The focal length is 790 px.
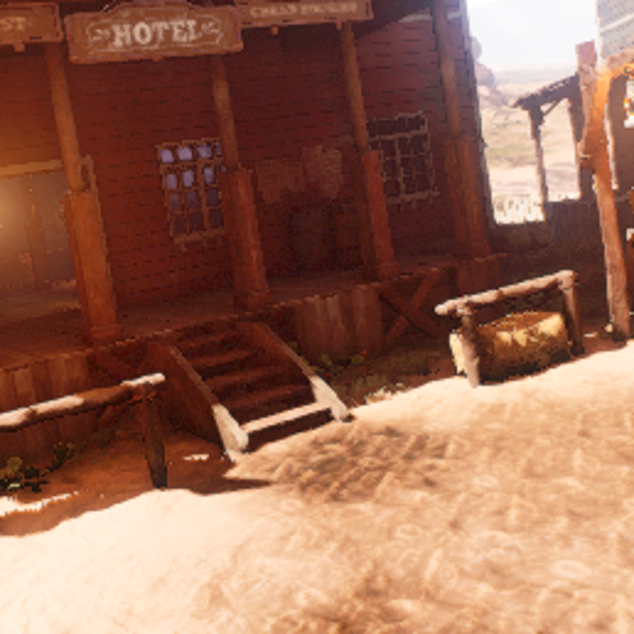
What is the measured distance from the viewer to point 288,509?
5906 mm

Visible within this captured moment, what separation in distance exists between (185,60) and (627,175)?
534 inches

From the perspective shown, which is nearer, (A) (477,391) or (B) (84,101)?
(A) (477,391)

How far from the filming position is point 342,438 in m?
7.48

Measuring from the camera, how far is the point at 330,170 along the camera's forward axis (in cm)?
1356

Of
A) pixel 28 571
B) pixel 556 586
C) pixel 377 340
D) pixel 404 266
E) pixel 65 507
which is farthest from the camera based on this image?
pixel 404 266

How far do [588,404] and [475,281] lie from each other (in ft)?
13.3

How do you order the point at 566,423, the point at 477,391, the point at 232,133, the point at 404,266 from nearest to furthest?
the point at 566,423
the point at 477,391
the point at 232,133
the point at 404,266

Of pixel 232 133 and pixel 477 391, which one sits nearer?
pixel 477 391

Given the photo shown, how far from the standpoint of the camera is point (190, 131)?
11979 millimetres

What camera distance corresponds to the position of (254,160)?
1269 centimetres

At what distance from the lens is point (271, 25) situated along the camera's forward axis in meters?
9.00

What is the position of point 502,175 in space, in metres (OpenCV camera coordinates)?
(8.15, -6.69, 39.15)

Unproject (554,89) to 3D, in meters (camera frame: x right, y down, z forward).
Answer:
(5.20, -5.29, 19.51)

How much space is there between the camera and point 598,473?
611 cm

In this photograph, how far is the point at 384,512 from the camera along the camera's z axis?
226 inches

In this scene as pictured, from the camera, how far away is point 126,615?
14.8 ft

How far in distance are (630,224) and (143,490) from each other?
45.8 ft

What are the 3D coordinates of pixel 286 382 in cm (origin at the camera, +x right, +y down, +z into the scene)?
(-40, 68, 858)

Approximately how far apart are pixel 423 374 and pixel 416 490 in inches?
136

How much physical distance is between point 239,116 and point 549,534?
29.4 ft

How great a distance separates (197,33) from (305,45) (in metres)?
4.89

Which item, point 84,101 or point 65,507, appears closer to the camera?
point 65,507
